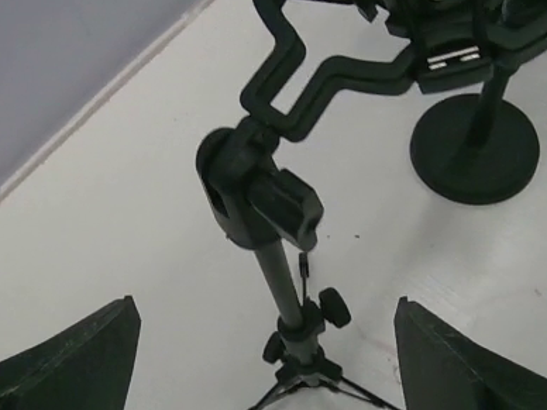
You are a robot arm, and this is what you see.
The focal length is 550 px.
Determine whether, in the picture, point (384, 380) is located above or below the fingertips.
below

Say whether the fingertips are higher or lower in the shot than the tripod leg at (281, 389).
higher

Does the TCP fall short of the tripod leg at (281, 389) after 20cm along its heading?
no

